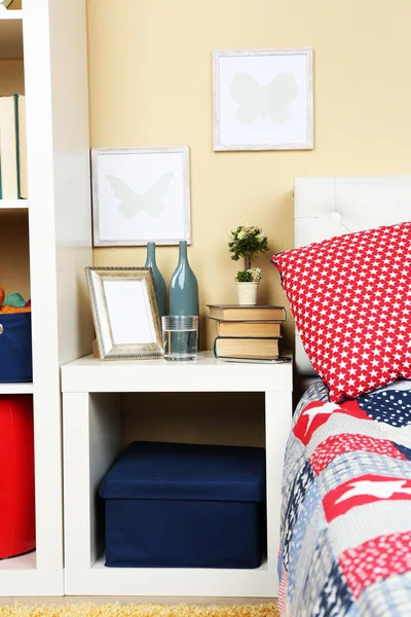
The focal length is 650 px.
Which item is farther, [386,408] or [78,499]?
[78,499]

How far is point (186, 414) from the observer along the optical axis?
2.12 meters

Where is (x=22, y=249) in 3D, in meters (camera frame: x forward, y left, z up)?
(2.14, 0.60, 0.19)

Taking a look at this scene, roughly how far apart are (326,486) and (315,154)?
135 centimetres

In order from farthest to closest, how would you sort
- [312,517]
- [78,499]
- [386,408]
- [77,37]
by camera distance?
[77,37] → [78,499] → [386,408] → [312,517]

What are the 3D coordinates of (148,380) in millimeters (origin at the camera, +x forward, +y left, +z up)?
(1646, 143, -182)

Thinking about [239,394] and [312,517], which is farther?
[239,394]

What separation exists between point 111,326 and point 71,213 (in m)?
0.34

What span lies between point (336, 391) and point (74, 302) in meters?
0.81

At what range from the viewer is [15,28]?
1798mm

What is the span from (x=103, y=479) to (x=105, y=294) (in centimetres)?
50

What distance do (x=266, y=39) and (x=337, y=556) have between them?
5.71ft

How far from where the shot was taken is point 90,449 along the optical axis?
168 centimetres

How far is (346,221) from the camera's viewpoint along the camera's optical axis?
1.92m

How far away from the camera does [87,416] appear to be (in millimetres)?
1656

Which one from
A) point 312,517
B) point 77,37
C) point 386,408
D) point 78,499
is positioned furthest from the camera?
point 77,37

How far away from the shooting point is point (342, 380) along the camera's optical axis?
1372mm

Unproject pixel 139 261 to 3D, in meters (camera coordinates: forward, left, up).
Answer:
(2.12, 0.21, 0.15)

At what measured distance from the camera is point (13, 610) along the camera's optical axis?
1542 mm

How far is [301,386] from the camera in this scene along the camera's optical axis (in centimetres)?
198

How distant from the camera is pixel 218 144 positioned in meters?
2.07

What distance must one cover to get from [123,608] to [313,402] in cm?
67

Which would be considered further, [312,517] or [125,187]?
[125,187]
